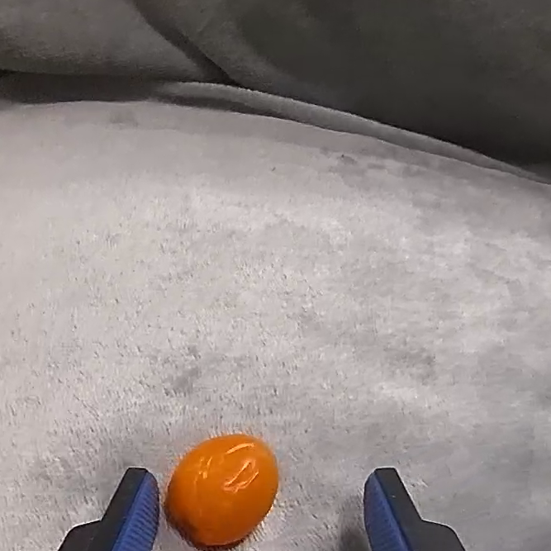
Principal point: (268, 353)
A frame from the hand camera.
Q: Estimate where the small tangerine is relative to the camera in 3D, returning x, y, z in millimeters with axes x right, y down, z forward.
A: -9, 32, 111
